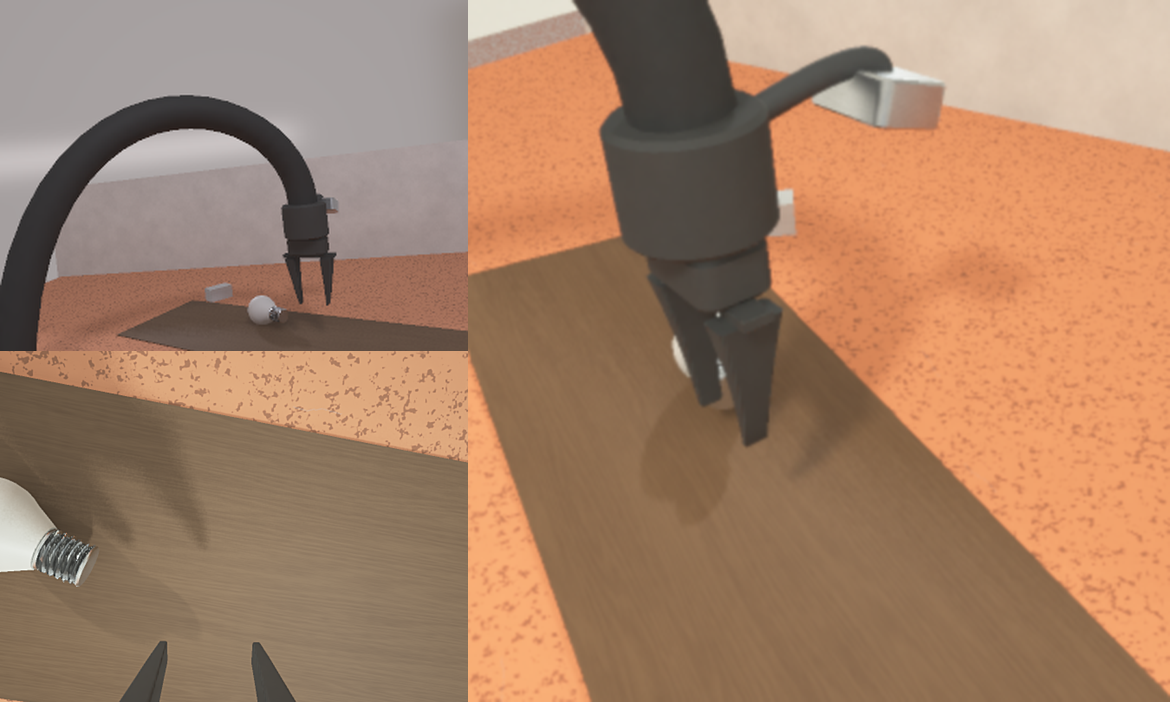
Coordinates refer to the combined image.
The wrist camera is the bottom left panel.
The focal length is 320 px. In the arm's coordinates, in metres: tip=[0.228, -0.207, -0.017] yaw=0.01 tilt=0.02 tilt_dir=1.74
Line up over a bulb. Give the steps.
Bulb: pixel (6, 532)
Spot straight below the gripper: (211, 596)
Offset right in the picture ~ -0.102 m
Offset up in the picture ~ 0.054 m
Picture right, in the arm's axes = (cos(yaw), sin(yaw)) = (cos(0.01), sin(0.01)) = (1.000, 0.010)
Picture up, in the arm's axes = (-sin(yaw), cos(yaw)) = (-0.010, 1.000)
Move = offset right * picture right + offset up * picture up = -0.102 * (1.000, 0.010) + 0.054 * (-0.010, 1.000) = (-0.103, 0.053) m
Target = tip + move = (0.228, -0.207) + (-0.103, 0.053) = (0.125, -0.154) m
Distance to move = sqrt((-0.103)**2 + 0.053**2) = 0.116 m
Lined up before moving (within 0.02 m)? 0.116 >= 0.02, so no
